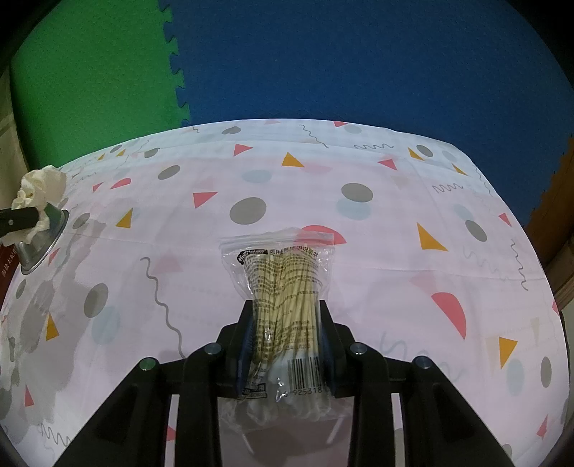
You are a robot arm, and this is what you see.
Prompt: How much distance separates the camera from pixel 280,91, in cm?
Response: Approx. 30.0cm.

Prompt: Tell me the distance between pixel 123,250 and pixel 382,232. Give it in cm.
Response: Approx. 22.0cm.

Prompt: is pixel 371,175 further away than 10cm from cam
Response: Yes.

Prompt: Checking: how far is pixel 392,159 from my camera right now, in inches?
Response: Approx. 9.7in.

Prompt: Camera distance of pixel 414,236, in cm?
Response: Approx. 15.9cm.

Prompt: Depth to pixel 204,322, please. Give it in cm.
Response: Approx. 12.1cm.

